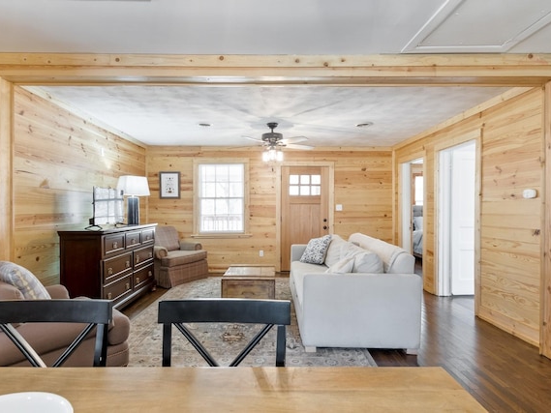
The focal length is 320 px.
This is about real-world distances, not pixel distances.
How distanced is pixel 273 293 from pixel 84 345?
1936mm

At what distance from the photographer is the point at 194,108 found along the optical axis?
3810mm

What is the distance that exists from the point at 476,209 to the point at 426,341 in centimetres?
174

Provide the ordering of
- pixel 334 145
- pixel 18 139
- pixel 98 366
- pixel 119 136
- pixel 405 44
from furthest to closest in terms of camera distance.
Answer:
pixel 334 145, pixel 119 136, pixel 18 139, pixel 405 44, pixel 98 366

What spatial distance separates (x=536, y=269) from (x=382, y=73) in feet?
7.61

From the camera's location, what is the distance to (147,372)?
1.07 m

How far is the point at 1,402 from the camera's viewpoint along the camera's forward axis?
865 millimetres

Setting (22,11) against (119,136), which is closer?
(22,11)

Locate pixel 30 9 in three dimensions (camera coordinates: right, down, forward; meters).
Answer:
(-1.49, -1.20, 1.95)

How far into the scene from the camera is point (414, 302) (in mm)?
2727

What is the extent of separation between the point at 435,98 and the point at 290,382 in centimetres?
341

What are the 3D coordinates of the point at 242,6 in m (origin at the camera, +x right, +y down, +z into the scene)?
(-0.20, -1.20, 1.91)

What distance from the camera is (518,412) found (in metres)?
1.98

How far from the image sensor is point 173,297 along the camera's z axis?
4.42m

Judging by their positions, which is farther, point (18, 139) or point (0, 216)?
point (18, 139)

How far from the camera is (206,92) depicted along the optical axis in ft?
10.7

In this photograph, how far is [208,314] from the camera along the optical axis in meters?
1.29

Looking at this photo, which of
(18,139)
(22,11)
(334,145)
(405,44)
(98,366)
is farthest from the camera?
(334,145)

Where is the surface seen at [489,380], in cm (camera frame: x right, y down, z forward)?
(157, 128, 234)

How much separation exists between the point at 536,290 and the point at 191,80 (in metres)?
3.61

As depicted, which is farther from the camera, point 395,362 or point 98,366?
point 395,362

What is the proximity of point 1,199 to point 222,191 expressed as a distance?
153 inches

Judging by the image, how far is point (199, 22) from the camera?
208cm
